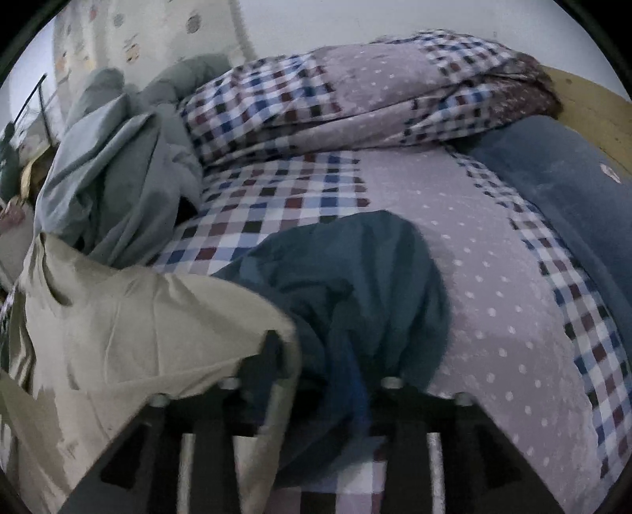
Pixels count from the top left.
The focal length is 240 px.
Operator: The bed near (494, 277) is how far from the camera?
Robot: The camera is 21.9 cm from the bed near (494, 277).
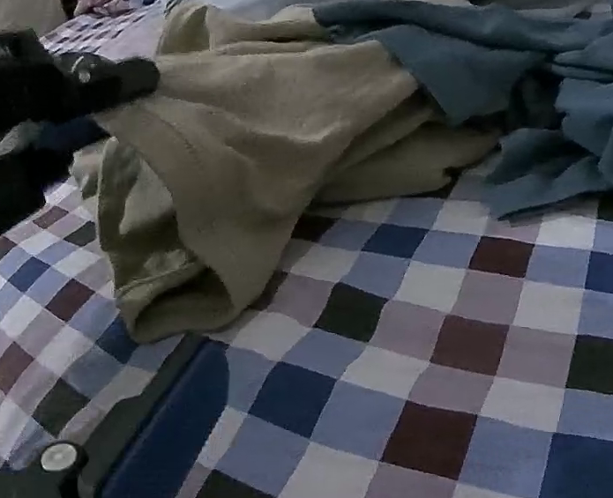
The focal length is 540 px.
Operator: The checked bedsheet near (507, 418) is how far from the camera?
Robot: The camera is 16.5 cm from the checked bedsheet near (507, 418).
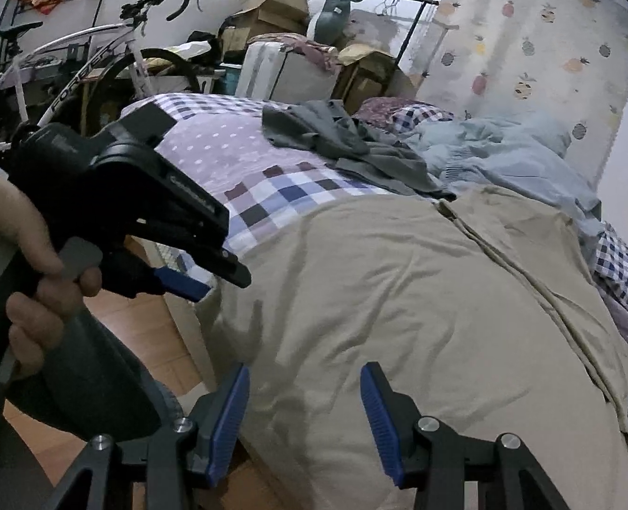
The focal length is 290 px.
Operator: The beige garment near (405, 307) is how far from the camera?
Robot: The camera is 21.4 cm from the beige garment near (405, 307).
